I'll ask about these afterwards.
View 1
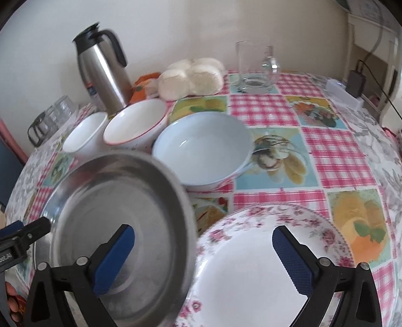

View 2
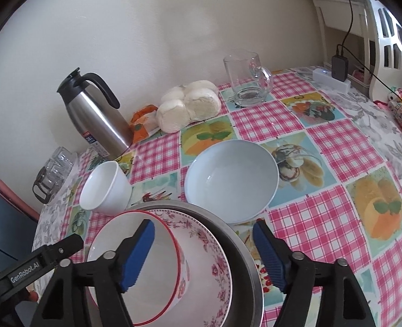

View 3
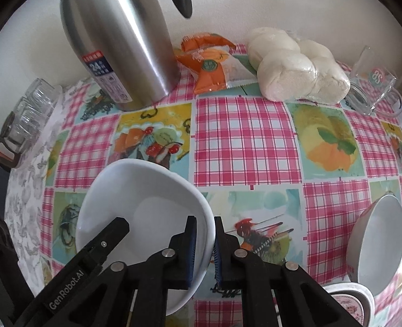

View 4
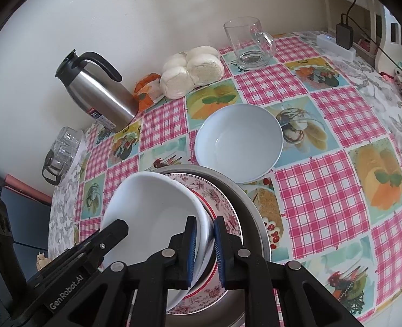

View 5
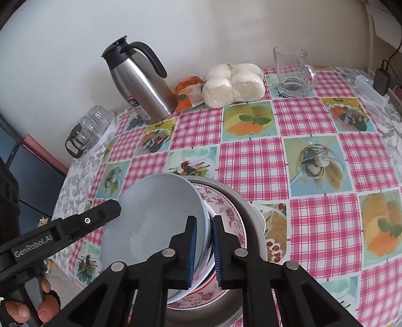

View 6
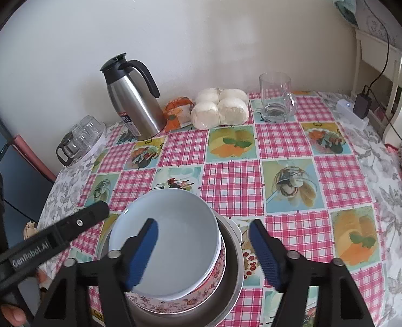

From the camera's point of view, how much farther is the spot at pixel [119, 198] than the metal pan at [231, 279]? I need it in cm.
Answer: 20.1 centimeters
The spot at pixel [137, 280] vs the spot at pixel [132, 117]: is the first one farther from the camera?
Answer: No
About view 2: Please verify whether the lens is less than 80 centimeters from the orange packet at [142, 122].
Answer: Yes
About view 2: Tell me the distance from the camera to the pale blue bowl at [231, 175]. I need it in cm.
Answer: 22.1 centimeters
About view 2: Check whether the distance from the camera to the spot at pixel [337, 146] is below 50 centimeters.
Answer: Yes
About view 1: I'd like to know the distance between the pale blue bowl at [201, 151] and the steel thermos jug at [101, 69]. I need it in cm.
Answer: 36.2 centimeters
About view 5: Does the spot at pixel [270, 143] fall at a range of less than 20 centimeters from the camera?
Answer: No
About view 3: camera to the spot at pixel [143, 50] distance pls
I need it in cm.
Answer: 15.8 centimeters
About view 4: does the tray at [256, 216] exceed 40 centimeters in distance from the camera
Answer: No
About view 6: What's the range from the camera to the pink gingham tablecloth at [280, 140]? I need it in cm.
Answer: 35.0 centimeters
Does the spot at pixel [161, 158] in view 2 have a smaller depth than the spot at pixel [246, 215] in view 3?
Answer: No
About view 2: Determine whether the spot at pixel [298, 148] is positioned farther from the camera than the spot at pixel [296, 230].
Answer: Yes
